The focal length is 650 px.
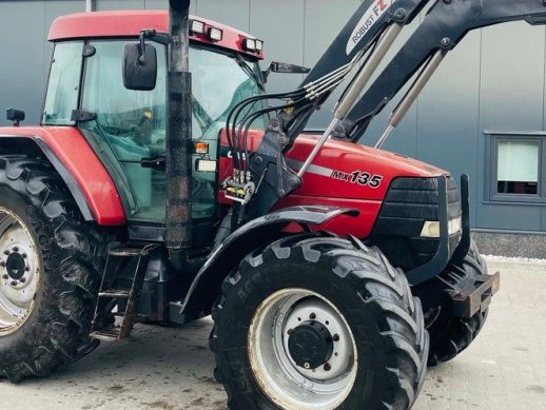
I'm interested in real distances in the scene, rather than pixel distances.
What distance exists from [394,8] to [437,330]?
2.51 m

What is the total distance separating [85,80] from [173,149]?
3.61 feet

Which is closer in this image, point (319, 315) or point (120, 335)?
point (319, 315)

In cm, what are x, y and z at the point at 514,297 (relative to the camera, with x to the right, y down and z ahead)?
(296, 114, 786)

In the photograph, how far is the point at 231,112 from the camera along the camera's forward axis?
4.46m

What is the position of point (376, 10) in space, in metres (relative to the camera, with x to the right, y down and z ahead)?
(0.65, -1.22, 3.97)

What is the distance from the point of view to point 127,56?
13.1 ft

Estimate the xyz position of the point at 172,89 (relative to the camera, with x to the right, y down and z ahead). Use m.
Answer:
(-0.65, -0.75, 4.26)

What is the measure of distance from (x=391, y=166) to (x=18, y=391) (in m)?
2.91

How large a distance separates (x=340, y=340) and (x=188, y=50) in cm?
208

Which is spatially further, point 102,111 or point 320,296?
point 102,111

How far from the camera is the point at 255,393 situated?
3.82 meters

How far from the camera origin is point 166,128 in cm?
453

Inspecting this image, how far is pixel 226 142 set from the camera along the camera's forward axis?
4.53 m

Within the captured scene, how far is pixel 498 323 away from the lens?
6699 mm

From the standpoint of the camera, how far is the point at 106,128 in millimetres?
4828

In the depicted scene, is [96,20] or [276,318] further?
[96,20]

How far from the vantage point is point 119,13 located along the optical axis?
480cm

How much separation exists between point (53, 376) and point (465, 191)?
10.7 ft

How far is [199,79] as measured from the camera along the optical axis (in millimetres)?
4665

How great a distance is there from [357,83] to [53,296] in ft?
7.98
